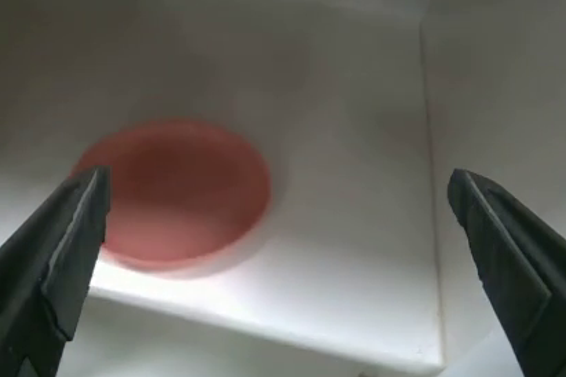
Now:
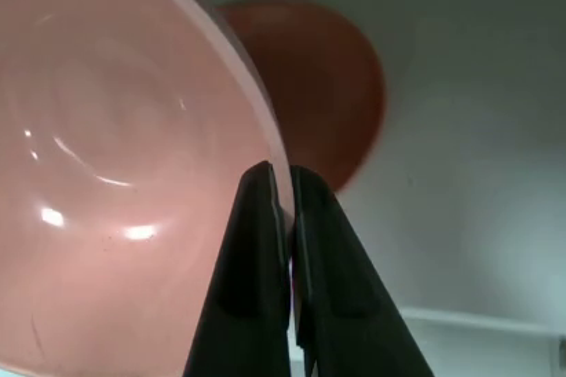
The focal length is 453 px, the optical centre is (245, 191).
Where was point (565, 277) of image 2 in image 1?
[349, 314]
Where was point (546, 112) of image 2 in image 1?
[357, 225]
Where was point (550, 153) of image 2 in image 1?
[354, 248]
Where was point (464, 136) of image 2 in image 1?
[311, 229]
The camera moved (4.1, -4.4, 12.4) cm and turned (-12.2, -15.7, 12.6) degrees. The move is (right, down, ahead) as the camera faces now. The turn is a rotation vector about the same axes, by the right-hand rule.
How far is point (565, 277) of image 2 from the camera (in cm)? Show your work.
Match in image 1: (349, 314)
Lens distortion: small
With the camera's turn undone = (349, 314) rotated by (12.2, 15.7, -12.6) degrees = (503, 181)
Shift in y = 181 − 277 = -96 px
Pixels from centre = 181 − 191 = -10 px
Depth = (focal length × move down − pixels from centre × move ahead) ÷ shift = (453 × (-4.4) − (-10) × 12.4) ÷ (-96) = (-1993.2 − (-124)) ÷ (-96) = -1869.2 ÷ (-96) = 19.5 cm
